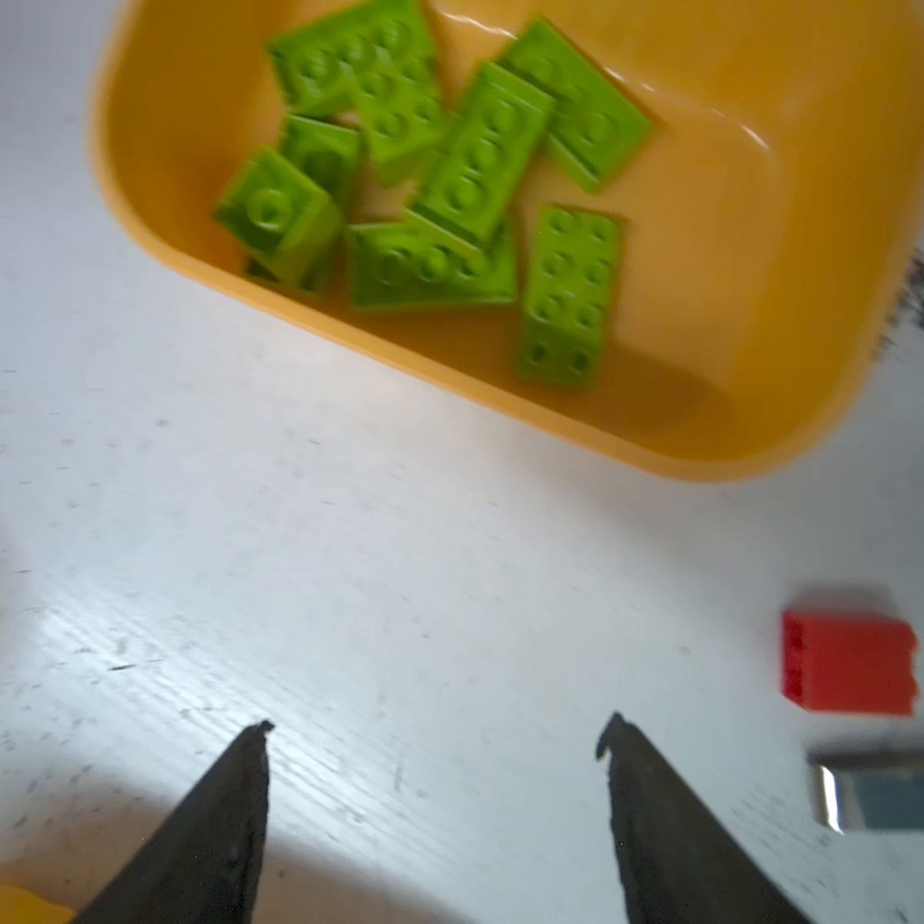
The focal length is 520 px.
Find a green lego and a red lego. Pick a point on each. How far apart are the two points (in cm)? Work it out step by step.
Green lego: pixel (600, 129), depth ≈ 20.4 cm
Red lego: pixel (846, 652), depth ≈ 18.9 cm
Offset across the image ≈ 20.5 cm
Depth offset = 20.4 - 18.9 = 1.5 cm
Straight-line distance = √(offset across the image² + depth offset²) = √(20.5² + 1.5²) = 20.6 cm
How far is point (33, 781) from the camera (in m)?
0.212
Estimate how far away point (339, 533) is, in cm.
21.4
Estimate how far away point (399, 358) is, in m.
0.150
